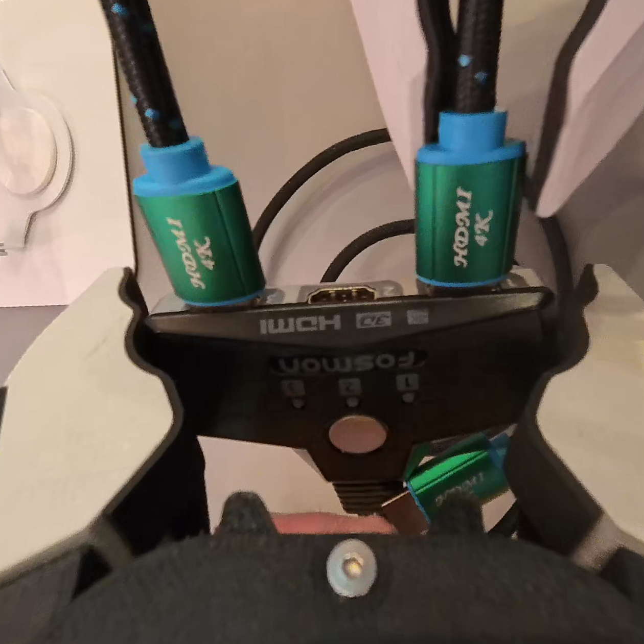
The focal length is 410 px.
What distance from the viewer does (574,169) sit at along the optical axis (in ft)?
0.209

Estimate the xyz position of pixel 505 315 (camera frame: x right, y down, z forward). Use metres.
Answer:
(0.039, -0.002, 0.084)

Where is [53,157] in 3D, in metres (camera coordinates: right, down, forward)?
(-0.189, -0.120, 0.301)

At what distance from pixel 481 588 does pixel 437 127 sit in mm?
68

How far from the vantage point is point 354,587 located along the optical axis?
0.183ft

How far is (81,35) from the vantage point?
0.923ft

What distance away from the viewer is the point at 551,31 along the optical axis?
17.8 cm

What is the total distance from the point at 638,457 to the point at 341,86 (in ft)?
0.747

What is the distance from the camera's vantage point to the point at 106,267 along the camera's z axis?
1.015ft

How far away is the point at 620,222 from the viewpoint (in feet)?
0.602

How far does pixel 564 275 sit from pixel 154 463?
19.9 cm

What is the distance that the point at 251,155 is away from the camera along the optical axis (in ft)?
0.829

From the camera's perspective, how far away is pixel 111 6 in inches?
2.48

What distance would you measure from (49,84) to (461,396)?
0.360 meters

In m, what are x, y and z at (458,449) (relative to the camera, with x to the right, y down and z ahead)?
(0.039, 0.034, 0.116)

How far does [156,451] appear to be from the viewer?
0.071 m
